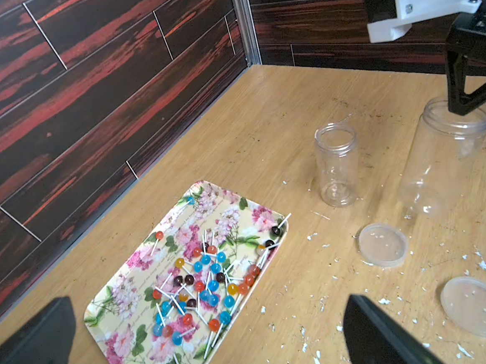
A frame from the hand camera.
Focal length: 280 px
The horizontal offset in the image from the tool tip to the flowered tray near column 122, row 350 is 11 centimetres to the left.
The up/down move of the end effector in its own frame that lines it up with the flowered tray near column 122, row 350 is 32 centimetres down.
In camera coordinates, the flowered tray near column 122, row 350 has a depth of 39 centimetres.
Measured at the fingertips, my distance to the candies near column 200, row 285 is 34 centimetres.
